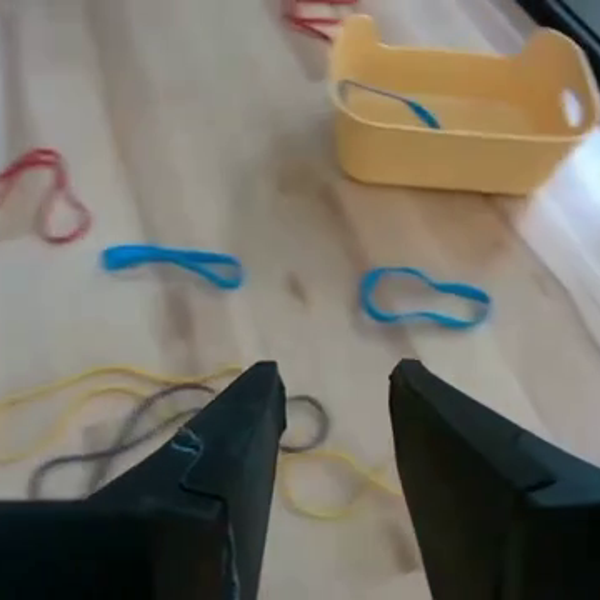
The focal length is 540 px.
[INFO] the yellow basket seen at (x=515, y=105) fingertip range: 34.2 centimeters
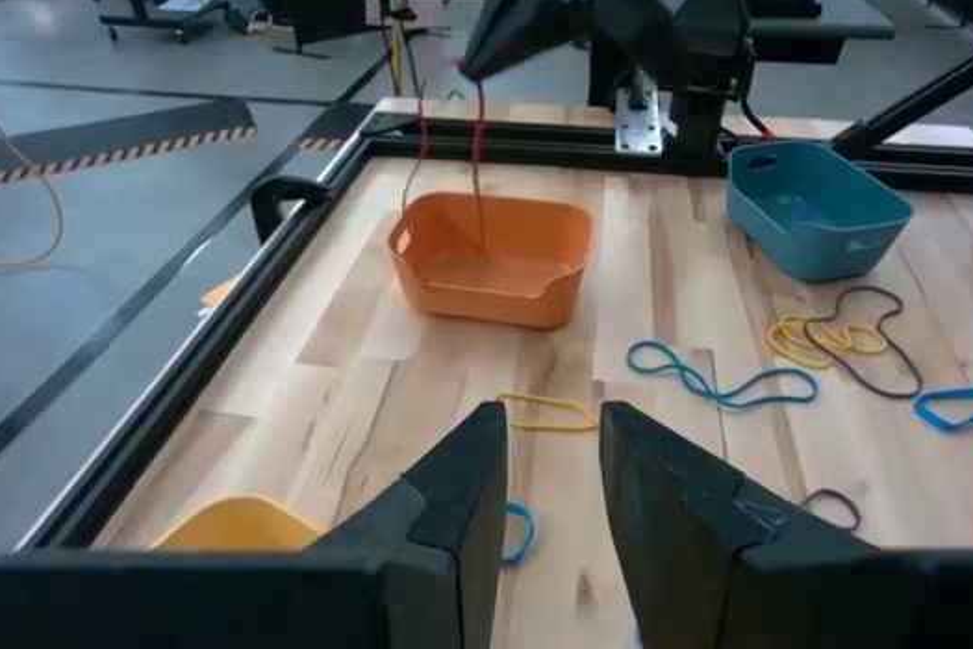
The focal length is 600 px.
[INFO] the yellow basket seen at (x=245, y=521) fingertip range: 24.2 centimeters
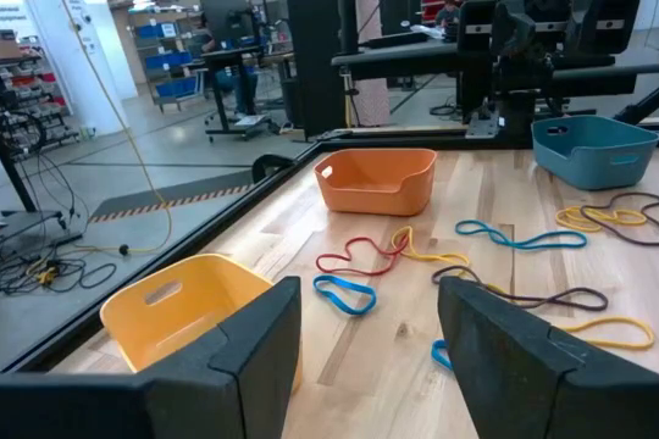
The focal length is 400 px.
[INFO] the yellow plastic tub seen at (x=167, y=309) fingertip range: 28.6 centimeters
